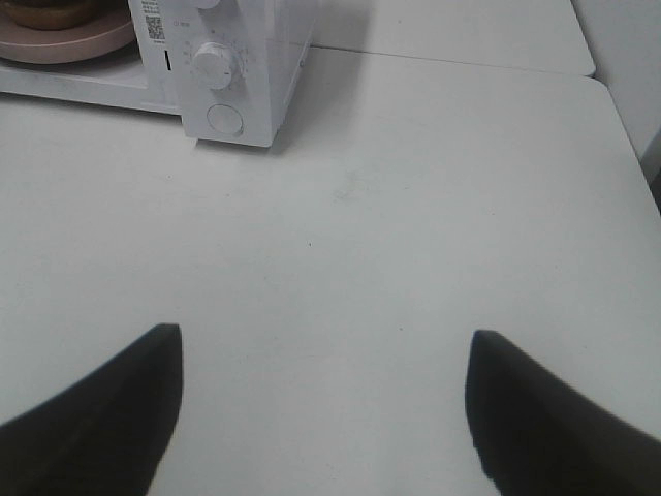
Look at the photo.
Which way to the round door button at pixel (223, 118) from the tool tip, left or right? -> For the round door button at pixel (223, 118), it's left.
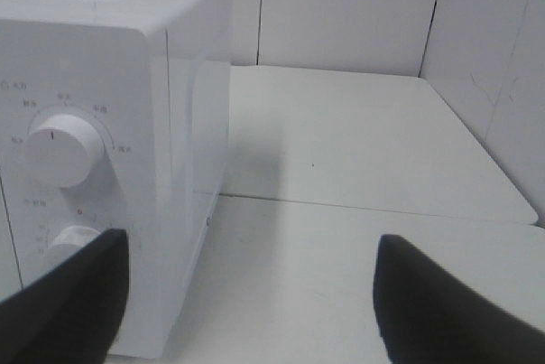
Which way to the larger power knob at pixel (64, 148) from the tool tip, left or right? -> For the larger power knob at pixel (64, 148), it's left.
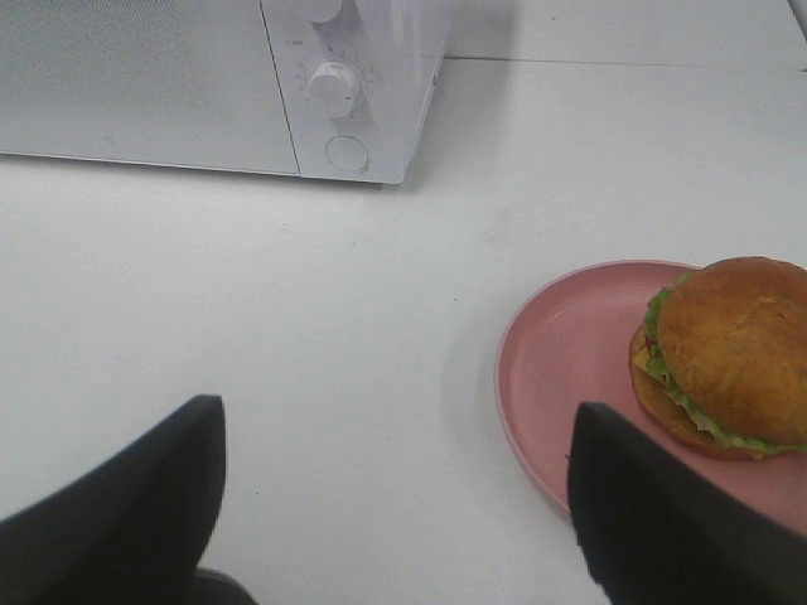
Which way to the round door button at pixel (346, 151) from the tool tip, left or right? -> For the round door button at pixel (346, 151), it's left.
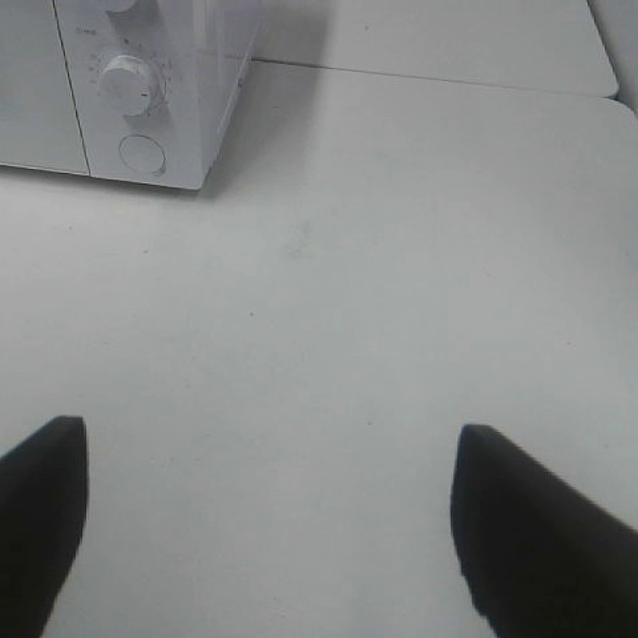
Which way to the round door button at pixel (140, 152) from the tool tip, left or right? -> For the round door button at pixel (140, 152), it's left.
